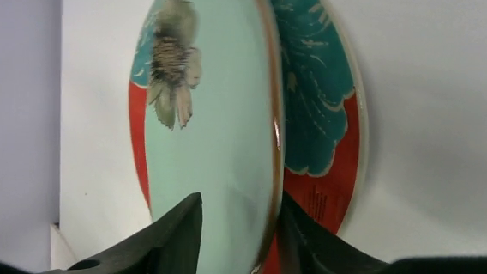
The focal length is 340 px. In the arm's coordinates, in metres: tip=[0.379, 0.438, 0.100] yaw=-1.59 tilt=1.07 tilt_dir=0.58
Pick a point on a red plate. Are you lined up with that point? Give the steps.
Red plate: at (327, 187)
Spot straight below the gripper: (250, 196)
Gap right in the picture ≈ 0.020 m
Gap up in the picture ≈ 0.003 m
Picture right, in the arm's axes = (cos(yaw), sin(yaw)) = (cos(-1.59), sin(-1.59)) = (-0.019, -1.000)
Picture up, in the arm's axes = (-sin(yaw), cos(yaw)) = (1.000, -0.019)
Move = gap right * picture right + gap up * picture up = 0.020 * (-0.019, -1.000) + 0.003 * (1.000, -0.019) = (0.003, -0.020) m
New position = tip + move = (0.379, 0.438) + (0.003, -0.020) = (0.382, 0.418) m
Length of the move = sqrt(0.003^2 + (-0.020)^2) = 0.02022 m
Lined up (within 0.02 m)? 0.02022 >= 0.02, so no
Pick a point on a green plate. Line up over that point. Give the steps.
Green plate: at (224, 162)
Spot straight below the gripper: (250, 196)
Gap right in the picture ≈ -0.027 m
Gap up in the picture ≈ 0.013 m
Picture right, in the arm's axes = (cos(yaw), sin(yaw)) = (cos(-1.59), sin(-1.59)) = (-0.019, -1.000)
Picture up, in the arm's axes = (-sin(yaw), cos(yaw)) = (1.000, -0.019)
Move = gap right * picture right + gap up * picture up = -0.027 * (-0.019, -1.000) + 0.013 * (1.000, -0.019) = (0.014, 0.027) m
New position = tip + move = (0.379, 0.438) + (0.014, 0.027) = (0.393, 0.465) m
Length of the move = sqrt(0.014^2 + 0.027^2) = 0.030 m
Lined up to begin with (within 0.02 m)? 0.030 >= 0.02, so no
